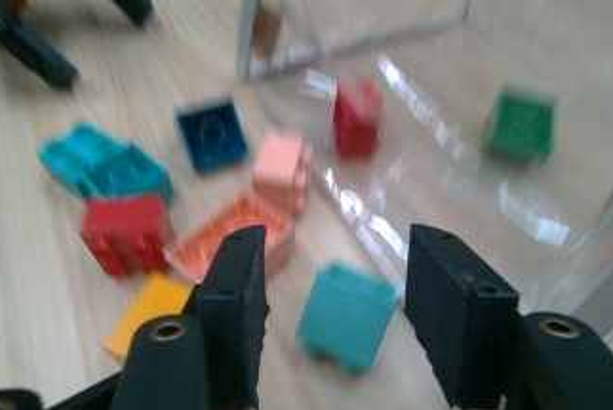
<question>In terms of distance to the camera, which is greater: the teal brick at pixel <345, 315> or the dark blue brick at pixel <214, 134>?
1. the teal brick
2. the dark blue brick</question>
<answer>2.</answer>
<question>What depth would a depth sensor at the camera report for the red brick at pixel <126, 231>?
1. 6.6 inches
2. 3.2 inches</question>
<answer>1.</answer>
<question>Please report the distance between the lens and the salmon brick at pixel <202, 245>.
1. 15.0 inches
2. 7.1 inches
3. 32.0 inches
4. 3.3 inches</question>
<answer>2.</answer>
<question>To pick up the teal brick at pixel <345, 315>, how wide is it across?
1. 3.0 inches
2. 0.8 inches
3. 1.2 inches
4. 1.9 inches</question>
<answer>3.</answer>
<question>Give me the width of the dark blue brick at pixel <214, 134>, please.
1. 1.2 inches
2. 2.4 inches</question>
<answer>1.</answer>
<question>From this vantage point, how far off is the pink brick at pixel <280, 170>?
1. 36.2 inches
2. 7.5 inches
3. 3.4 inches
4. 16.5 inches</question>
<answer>2.</answer>
